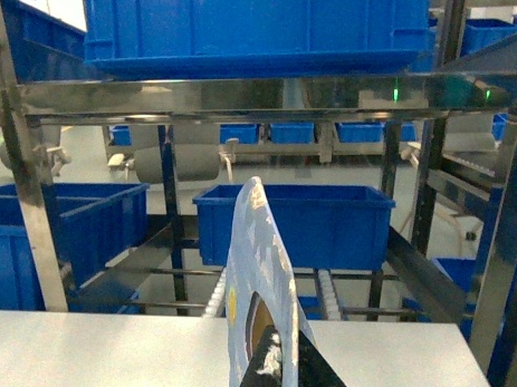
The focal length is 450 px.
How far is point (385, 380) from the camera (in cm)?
56.3
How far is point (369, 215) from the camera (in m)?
1.04
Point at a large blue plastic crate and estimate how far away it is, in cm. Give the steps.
Location: (173, 19)
Edge pixels: (88, 20), (425, 20)
Apparent size = 425 − 88 = 337 px
Real size ≈ 40.0 cm
Distance = focal length × real size ÷ apparent size = 450 × 40.0 ÷ 337 = 53.4 cm
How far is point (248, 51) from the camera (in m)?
0.54
